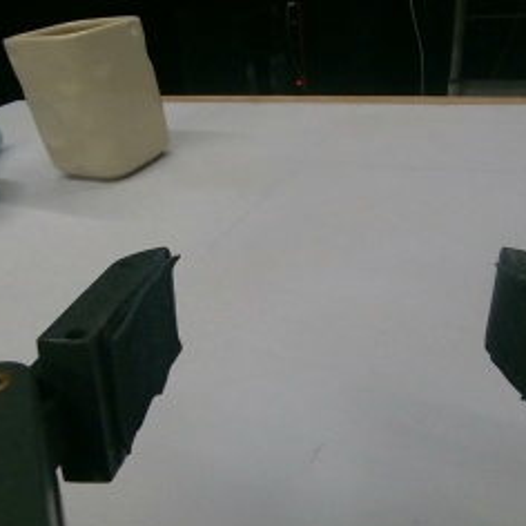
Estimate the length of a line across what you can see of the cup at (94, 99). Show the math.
Actual size: about 9.5 cm
Edges: (35, 116), (157, 82)
Apparent size = sqrt((157 - 35)^2 + (116 - 82)^2) = 127 px
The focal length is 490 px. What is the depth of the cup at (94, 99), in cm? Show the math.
Depth = focal length * actual size / apparent size = 490 * 9.5 / 127 = 36.7 cm
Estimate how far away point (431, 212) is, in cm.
28.4
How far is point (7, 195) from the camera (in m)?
0.39
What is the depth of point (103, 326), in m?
0.07
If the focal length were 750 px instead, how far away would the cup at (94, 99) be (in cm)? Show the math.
Depth = focal length * actual size / apparent size = 750 * 9.5 / 127 = 56.1 cm
